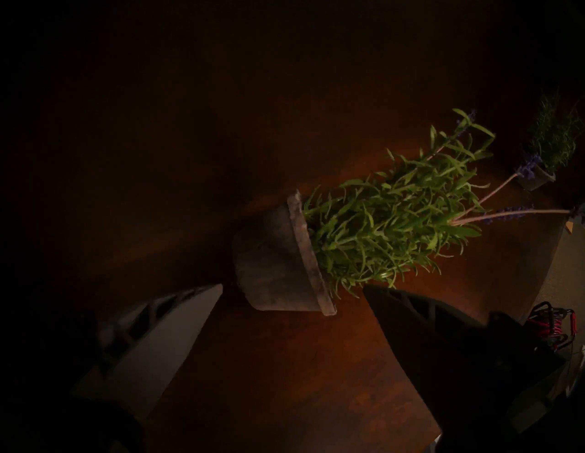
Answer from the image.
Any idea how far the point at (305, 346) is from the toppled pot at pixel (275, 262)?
9.0 cm.

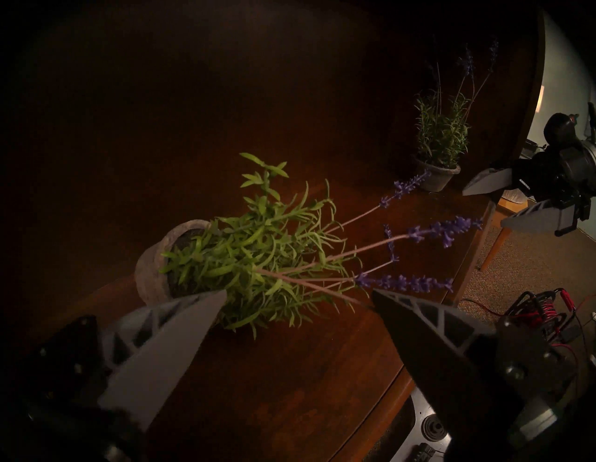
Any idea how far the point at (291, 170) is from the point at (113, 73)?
27.2 cm.

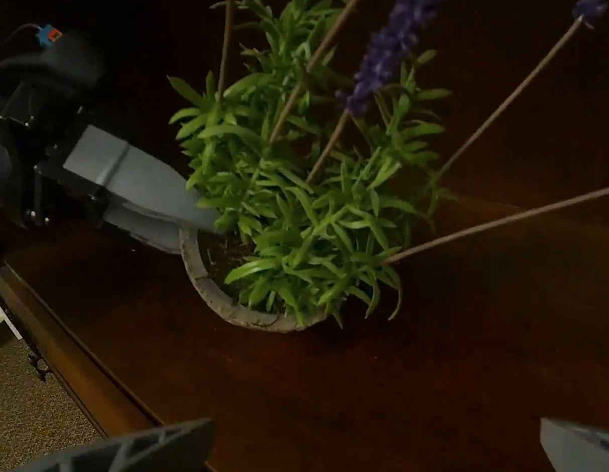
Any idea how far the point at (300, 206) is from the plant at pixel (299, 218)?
0.5 cm.

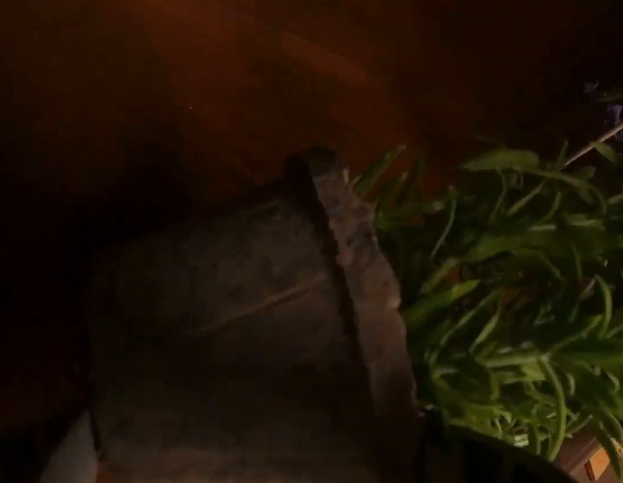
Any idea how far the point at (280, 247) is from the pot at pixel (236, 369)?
2.4 cm.

